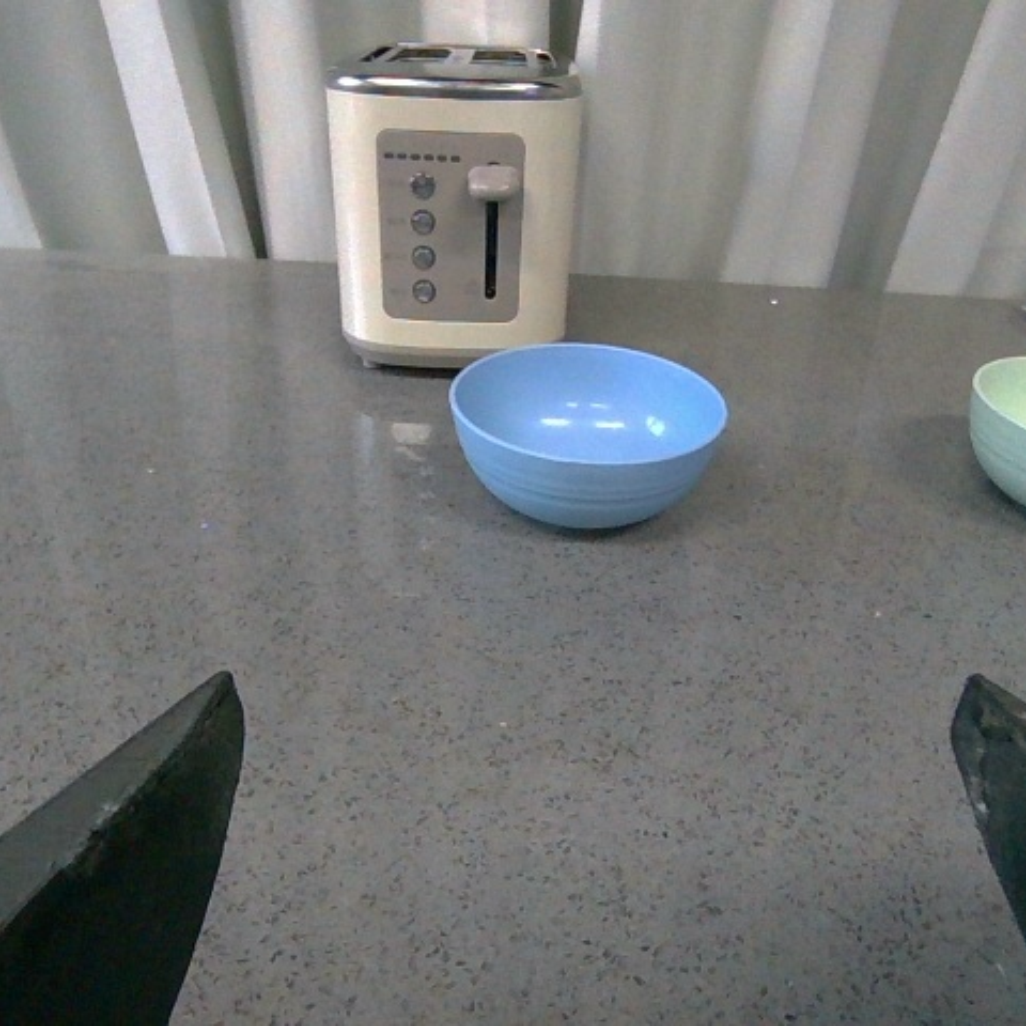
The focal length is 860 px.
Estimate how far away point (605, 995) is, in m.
0.226
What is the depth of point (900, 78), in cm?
69.4
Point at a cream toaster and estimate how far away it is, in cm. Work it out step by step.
Location: (456, 140)
Opposite edges: (334, 205), (573, 205)
Apparent size = 573 - 334 = 239 px
Physical size ≈ 14.4 cm
Distance from the camera = focal length · physical size / apparent size = 860 · 14.4 / 239 = 51.8 cm
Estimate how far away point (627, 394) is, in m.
0.480
